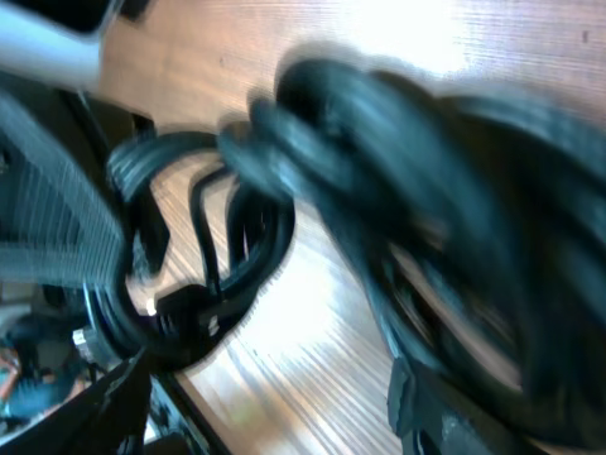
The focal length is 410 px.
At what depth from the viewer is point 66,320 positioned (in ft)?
7.282

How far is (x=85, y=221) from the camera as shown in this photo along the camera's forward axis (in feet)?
0.339

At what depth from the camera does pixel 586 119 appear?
0.244m

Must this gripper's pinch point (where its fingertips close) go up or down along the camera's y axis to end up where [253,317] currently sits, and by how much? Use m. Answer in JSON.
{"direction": "down", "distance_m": 0.061}

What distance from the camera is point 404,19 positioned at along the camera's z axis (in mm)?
315

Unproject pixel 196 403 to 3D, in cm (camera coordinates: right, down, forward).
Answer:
(-13.4, 22.1, 50.5)

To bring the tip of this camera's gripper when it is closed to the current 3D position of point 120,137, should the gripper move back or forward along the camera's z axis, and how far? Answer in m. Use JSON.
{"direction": "forward", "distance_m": 0.038}

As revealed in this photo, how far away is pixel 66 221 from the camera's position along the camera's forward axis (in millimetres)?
106

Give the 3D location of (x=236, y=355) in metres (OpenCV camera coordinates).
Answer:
(-0.074, 0.143, 0.453)

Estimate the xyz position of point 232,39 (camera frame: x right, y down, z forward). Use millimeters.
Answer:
(-78, -208, 447)

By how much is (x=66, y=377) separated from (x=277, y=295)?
2283 millimetres

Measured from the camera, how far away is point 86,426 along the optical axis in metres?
0.062

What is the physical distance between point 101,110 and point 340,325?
0.274 m

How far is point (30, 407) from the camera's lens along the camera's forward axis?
6.531 feet

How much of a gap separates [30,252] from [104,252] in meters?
0.030

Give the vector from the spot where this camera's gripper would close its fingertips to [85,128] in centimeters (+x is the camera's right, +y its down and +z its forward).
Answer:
(-6.4, -6.7, 3.3)

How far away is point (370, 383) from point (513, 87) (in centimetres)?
24.2

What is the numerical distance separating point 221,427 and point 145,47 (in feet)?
1.714

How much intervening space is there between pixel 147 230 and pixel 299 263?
11.32 inches

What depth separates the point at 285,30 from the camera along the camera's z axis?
1.298 ft

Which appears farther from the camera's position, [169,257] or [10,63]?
[169,257]

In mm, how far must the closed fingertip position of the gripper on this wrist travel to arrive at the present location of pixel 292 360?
317

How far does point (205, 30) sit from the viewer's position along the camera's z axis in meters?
0.481

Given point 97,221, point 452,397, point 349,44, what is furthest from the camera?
point 349,44

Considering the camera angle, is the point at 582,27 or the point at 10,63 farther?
the point at 582,27

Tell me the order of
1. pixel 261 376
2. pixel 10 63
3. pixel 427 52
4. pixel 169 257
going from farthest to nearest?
pixel 169 257 > pixel 261 376 > pixel 427 52 > pixel 10 63
